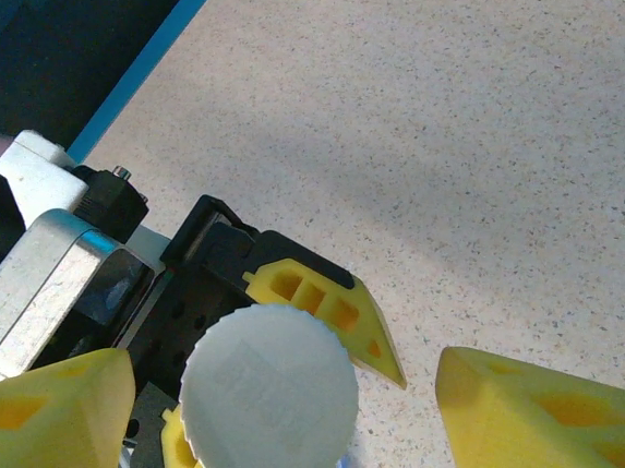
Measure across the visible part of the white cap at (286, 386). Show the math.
Real size ≈ 3.7 cm
Edge pixels: (182, 386), (357, 386)
Size in pixels = 357 − 182 = 175 px
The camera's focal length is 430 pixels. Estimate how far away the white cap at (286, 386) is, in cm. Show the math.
Distance from the camera = focal length × real size ÷ size in pixels = 430 × 3.7 ÷ 175 = 9.1 cm
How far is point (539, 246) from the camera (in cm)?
33.1
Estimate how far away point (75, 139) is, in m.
0.72
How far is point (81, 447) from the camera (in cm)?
7.0
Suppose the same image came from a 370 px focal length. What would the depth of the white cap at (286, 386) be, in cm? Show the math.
Distance from the camera = focal length × real size ÷ size in pixels = 370 × 3.7 ÷ 175 = 7.8 cm
